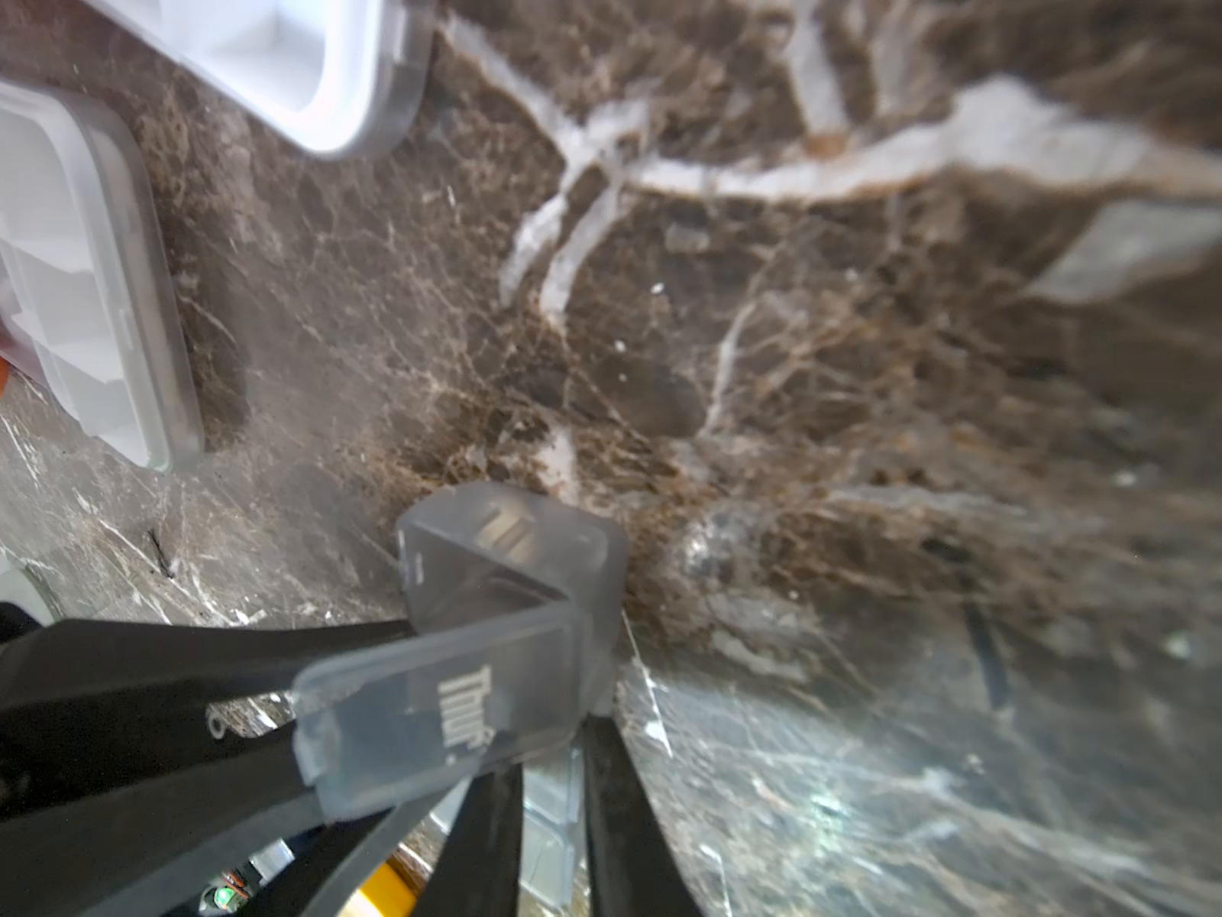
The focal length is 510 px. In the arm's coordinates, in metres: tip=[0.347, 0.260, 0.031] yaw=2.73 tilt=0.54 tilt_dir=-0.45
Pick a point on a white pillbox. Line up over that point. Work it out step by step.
White pillbox: pixel (299, 62)
Going straight down, the gripper lands at: (598, 680)
Error right in the image: about -0.054 m
Error up in the image: about 0.104 m
Image right, in the arm's axes = (cos(yaw), sin(yaw)) = (cos(2.73), sin(2.73)) = (-0.916, 0.400)
Image up, in the arm's axes = (-sin(yaw), cos(yaw)) = (-0.400, -0.916)
Move = error right * image right + error up * image up = -0.054 * (-0.916, 0.400) + 0.104 * (-0.400, -0.916) = (0.008, -0.117) m
Target = tip + move = (0.347, 0.260) + (0.008, -0.117) = (0.355, 0.143) m
Distance to move = sqrt(0.008^2 + (-0.117)^2) = 0.117 m
Lined up before moving (within 0.02 m)? 0.117 >= 0.02, so no
